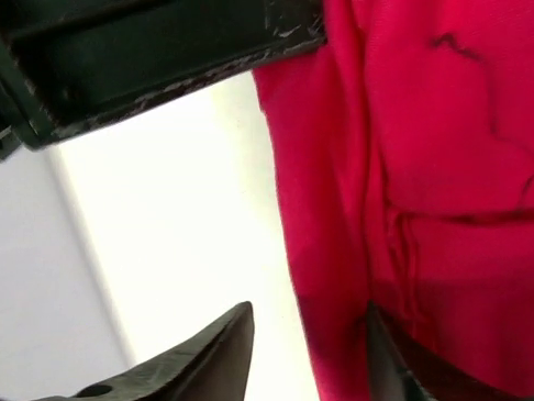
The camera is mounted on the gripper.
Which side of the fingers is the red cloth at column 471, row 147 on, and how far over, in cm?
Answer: It comes to 4.1 cm right.
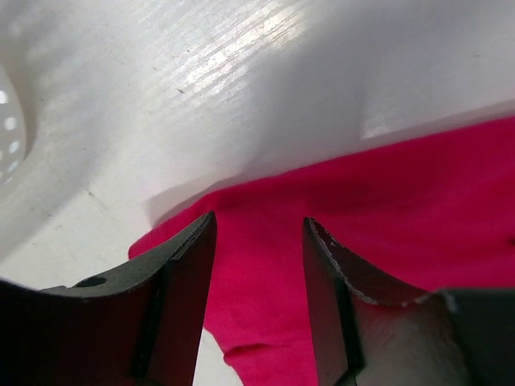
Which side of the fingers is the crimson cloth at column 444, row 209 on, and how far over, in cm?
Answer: It comes to 8.5 cm right.
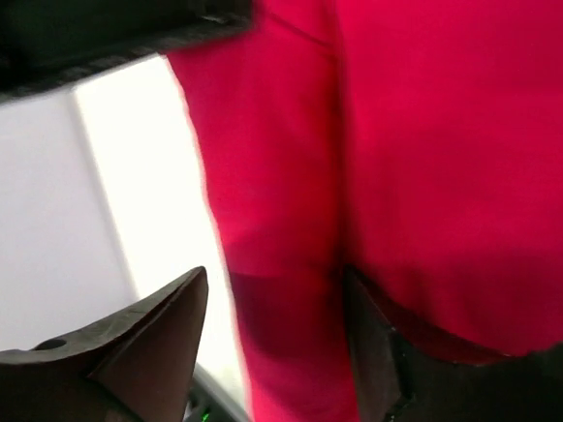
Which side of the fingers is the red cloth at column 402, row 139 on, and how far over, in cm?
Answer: It comes to 3.8 cm right.
